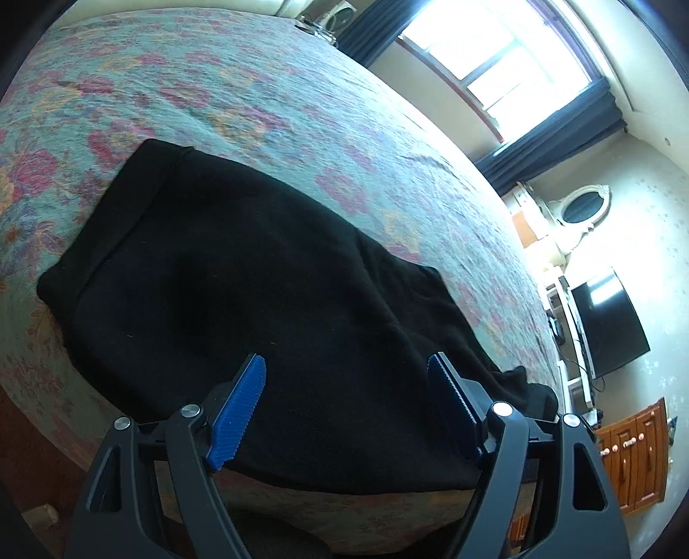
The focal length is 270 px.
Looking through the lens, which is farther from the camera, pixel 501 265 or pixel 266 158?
pixel 501 265

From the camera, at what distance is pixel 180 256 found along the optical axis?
13.2cm

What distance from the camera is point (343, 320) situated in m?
0.182

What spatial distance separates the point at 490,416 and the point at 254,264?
0.144 metres

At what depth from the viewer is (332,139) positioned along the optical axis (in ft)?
1.136

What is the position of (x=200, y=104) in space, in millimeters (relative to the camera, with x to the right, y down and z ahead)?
(-165, -209, 210)

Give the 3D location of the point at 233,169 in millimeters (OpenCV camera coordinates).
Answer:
(-80, -85, 162)

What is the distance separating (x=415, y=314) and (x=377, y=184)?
20.7 cm

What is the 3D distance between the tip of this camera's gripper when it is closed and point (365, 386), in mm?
55

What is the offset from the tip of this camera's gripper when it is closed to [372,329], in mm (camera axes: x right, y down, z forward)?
(20, -5, 59)

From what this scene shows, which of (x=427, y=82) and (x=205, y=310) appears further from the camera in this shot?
(x=427, y=82)

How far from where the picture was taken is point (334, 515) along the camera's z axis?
0.450 ft

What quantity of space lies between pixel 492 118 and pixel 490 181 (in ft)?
2.678

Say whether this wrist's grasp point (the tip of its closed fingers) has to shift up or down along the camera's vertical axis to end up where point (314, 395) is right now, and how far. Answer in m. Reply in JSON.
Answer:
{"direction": "down", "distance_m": 0.030}

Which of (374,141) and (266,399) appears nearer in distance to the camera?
(266,399)

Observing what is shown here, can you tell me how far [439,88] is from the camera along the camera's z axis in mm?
2157

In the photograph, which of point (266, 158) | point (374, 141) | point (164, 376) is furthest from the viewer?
point (374, 141)

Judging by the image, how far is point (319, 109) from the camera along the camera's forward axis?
377mm

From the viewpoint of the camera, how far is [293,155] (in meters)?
0.267

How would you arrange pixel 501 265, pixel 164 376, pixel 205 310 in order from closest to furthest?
pixel 164 376 → pixel 205 310 → pixel 501 265

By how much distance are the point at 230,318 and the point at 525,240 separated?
269.2 cm

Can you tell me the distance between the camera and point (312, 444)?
0.457ft

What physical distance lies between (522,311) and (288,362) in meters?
0.652

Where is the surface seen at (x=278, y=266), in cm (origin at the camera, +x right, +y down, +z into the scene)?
(-4.3, -1.4, 16.3)

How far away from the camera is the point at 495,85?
195.1cm

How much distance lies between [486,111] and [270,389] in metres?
3.408

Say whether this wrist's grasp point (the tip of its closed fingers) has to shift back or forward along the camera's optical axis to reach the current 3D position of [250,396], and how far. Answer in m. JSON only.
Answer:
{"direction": "back", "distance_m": 0.037}
